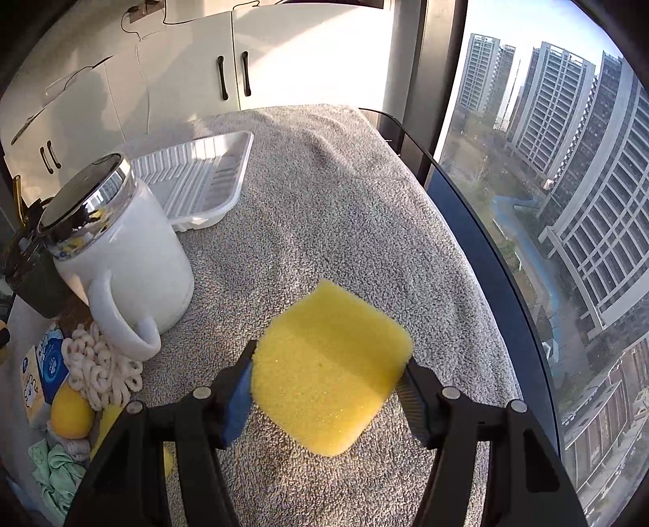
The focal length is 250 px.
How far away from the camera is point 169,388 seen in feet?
0.453

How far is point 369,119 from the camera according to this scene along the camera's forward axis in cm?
50.1

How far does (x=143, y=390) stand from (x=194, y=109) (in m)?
0.679

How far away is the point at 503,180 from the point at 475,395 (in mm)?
699

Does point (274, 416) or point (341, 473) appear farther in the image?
point (341, 473)

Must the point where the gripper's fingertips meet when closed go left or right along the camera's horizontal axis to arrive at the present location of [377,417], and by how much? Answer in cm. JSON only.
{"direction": "right", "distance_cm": 3.2}

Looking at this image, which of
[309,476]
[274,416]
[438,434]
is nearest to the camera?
[438,434]

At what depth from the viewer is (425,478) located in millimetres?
111

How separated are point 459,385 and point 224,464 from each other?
0.165 meters

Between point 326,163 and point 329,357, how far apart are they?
263 mm

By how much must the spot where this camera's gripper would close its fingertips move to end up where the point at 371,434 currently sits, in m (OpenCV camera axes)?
(0.028, 0.057, 0.001)

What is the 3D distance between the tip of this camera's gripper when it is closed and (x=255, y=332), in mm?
63

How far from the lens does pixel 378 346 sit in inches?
3.82

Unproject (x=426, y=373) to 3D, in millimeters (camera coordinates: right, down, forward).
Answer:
(40, 36, 88)

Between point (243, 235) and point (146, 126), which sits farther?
point (146, 126)

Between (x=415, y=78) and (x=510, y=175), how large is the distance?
1.235ft

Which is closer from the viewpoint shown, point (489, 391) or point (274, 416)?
point (274, 416)

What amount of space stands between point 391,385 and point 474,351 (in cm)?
10.9

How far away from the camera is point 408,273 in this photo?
0.198 meters

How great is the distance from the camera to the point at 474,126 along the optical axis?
21.96 inches

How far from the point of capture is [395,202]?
255mm

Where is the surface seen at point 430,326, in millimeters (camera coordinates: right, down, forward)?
(79, 33, 172)

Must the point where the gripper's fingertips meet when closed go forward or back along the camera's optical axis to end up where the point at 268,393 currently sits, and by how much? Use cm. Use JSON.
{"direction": "back", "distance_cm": 3.8}

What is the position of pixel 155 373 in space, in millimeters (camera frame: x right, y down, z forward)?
(-124, 67, 142)

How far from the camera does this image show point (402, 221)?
237 millimetres

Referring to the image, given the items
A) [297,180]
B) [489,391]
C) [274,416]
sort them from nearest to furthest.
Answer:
[274,416], [489,391], [297,180]

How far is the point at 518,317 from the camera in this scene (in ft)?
0.602
